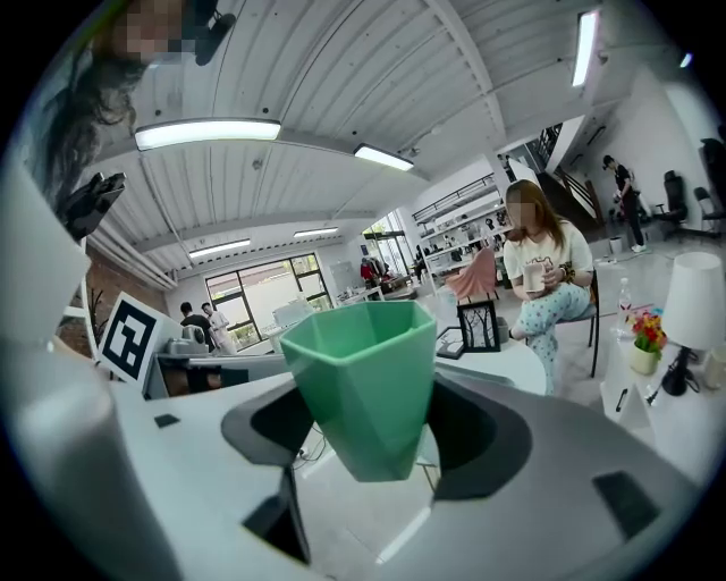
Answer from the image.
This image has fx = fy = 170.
Between the cup near [360, 363] and point [264, 199], the one lying at greater depth is point [264, 199].
Checking point [337, 278] against point [452, 142], the one with less depth is point [452, 142].
The distance between the lens and point [231, 209] is 220 cm.
From the viewpoint of this photo, point [354, 203] is 369 cm away.
